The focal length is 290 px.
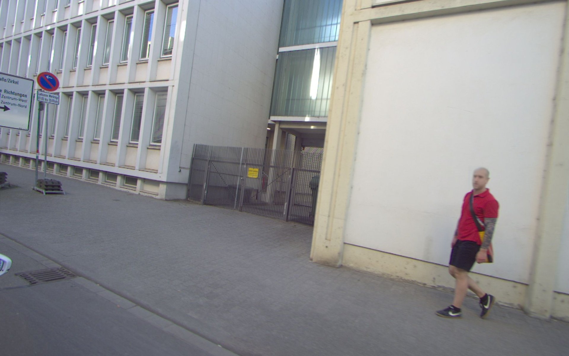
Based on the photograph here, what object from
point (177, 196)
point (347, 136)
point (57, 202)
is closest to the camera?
point (347, 136)

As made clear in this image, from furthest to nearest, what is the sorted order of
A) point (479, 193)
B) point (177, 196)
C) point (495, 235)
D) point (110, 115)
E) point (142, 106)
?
point (110, 115) → point (142, 106) → point (177, 196) → point (479, 193) → point (495, 235)

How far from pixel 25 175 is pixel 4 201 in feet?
24.2

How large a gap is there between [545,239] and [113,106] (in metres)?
14.3

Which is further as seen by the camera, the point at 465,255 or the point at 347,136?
the point at 347,136

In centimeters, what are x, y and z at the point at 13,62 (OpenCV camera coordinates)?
(-1606, -700, 1726)

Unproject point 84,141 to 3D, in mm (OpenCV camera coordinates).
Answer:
(-8838, -1896, 12838)

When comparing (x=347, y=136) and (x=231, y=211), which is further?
(x=231, y=211)

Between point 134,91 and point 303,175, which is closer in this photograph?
point 303,175

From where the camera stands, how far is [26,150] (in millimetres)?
16050

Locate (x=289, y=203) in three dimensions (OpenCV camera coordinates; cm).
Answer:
(12, 50, 891)

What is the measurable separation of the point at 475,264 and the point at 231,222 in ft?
19.8

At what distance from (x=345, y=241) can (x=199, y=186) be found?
762cm

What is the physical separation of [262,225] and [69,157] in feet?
36.4

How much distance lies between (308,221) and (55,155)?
1325cm

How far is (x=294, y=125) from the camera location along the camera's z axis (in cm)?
1422

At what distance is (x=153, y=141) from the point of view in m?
11.2

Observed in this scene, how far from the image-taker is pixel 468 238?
11.6ft

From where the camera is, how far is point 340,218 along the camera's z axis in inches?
199

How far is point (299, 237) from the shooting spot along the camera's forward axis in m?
7.16

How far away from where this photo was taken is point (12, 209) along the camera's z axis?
693 centimetres

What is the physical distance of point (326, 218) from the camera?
5.19 metres

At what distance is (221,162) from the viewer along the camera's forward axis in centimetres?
1256
